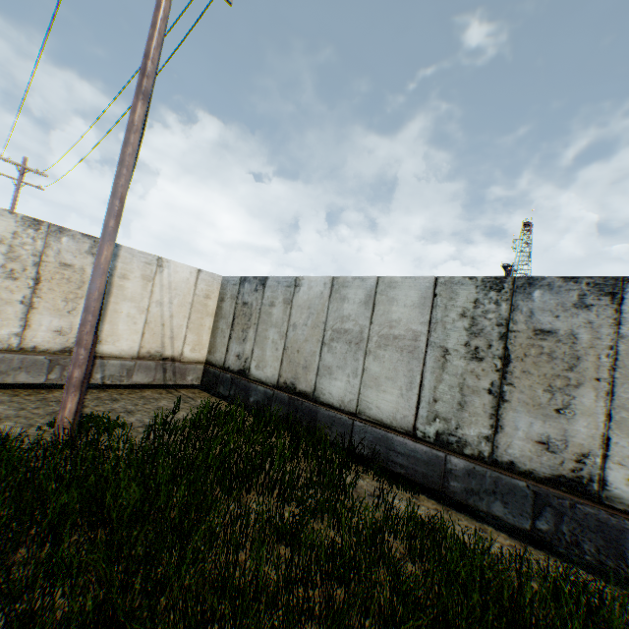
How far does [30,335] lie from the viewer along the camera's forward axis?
277 inches

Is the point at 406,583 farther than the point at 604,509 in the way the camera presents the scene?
No

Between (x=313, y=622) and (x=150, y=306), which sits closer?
(x=313, y=622)

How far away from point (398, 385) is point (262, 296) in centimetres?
471

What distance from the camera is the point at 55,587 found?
2.08 meters

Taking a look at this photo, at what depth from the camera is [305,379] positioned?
7430 mm

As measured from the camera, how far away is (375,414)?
20.1 feet

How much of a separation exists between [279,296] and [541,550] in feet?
22.7

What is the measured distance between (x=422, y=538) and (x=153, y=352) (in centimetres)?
813

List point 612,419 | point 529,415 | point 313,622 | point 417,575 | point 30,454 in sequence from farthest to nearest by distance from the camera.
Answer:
point 529,415, point 612,419, point 30,454, point 417,575, point 313,622

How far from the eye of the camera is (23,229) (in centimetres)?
681

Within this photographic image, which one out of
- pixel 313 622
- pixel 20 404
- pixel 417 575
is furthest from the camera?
pixel 20 404

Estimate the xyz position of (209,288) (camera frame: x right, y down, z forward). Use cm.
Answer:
(-340, -85, 1023)

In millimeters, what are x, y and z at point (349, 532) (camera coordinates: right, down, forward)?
(408, 2544, 3676)

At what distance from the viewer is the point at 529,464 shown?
14.7ft

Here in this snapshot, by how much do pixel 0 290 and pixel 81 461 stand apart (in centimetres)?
528

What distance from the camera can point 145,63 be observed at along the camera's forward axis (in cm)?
502

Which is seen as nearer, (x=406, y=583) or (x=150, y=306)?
(x=406, y=583)

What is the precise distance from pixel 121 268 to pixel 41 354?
2640 millimetres

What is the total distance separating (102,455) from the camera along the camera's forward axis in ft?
13.3

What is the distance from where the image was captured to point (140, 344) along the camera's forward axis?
8.77m

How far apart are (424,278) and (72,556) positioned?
5.92m

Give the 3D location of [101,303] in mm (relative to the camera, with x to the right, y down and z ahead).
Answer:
(-3282, -174, 4852)
